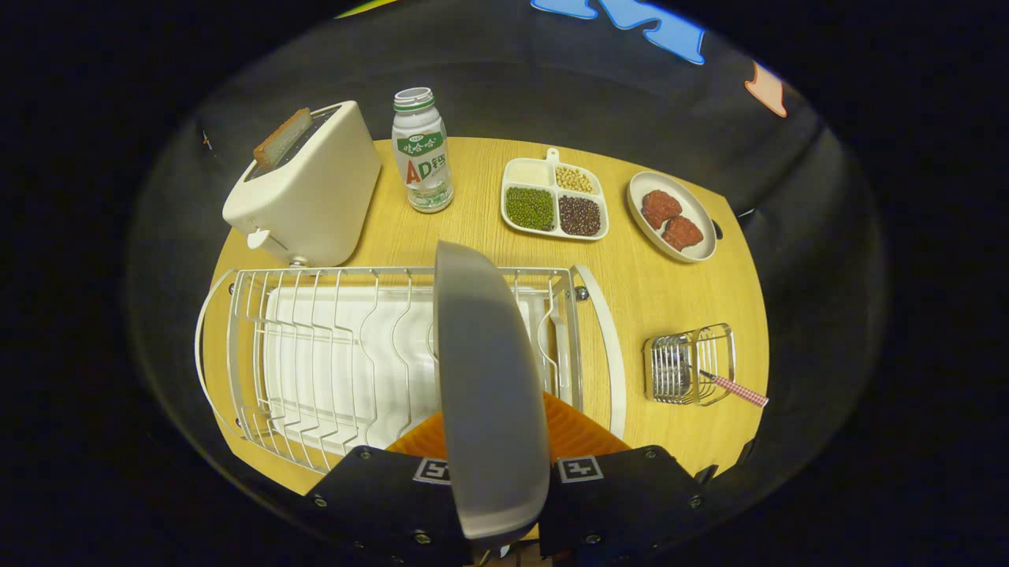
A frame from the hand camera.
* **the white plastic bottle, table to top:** 17.7 cm
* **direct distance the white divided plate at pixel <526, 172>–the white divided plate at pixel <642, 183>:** 22.2 cm
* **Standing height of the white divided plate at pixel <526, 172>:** 2.3 cm
